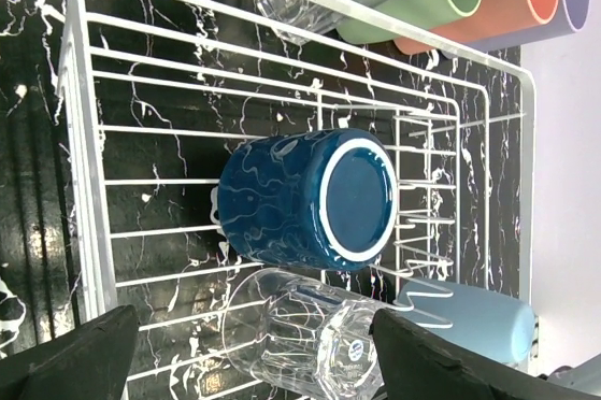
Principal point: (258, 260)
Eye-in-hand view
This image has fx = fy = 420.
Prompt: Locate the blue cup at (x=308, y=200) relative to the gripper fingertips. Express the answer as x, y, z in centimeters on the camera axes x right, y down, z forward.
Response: 2.8, -5.1, 7.1

